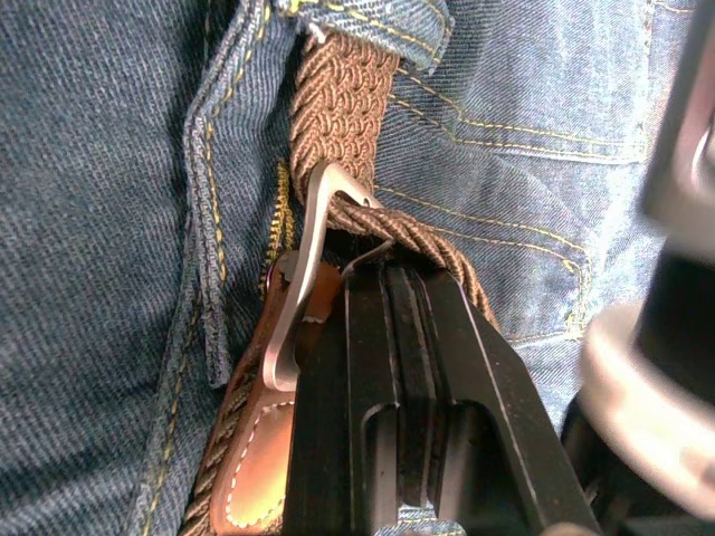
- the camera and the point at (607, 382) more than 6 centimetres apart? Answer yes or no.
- yes
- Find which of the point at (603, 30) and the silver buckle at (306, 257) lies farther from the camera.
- the point at (603, 30)
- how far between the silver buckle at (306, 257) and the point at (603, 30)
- 20.3 centimetres
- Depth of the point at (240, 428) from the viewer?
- 9.0 centimetres
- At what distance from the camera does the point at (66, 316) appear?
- 8.0 centimetres
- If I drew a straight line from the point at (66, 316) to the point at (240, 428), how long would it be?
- 3.9 centimetres
